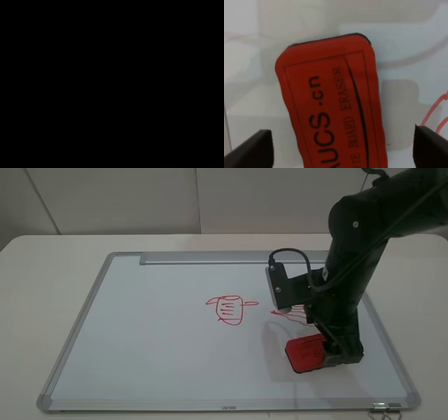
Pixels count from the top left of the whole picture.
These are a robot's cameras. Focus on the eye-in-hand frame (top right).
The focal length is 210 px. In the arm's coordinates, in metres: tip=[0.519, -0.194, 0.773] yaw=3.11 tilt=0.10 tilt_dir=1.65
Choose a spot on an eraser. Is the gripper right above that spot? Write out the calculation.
Eraser: at (329, 105)
Where the gripper would land: (342, 128)
Offset right in the picture ≈ -0.008 m
Offset up in the picture ≈ 0.016 m
Picture right, in the arm's axes = (cos(yaw), sin(yaw)) = (cos(3.11), sin(3.11)) = (-1.000, 0.032)
Picture up, in the arm's axes = (-sin(yaw), cos(yaw)) = (-0.032, -1.000)
Move = offset right × picture right + offset up × picture up = -0.008 × (-1.000, 0.032) + 0.016 × (-0.032, -1.000) = (0.007, -0.016) m
Goal = tip + move = (0.519, -0.194) + (0.007, -0.016) = (0.526, -0.210) m
Distance to move = √(0.007² + (-0.016)²) = 0.017 m
Lined up (within 0.02 m)? 0.017 < 0.02, so yes
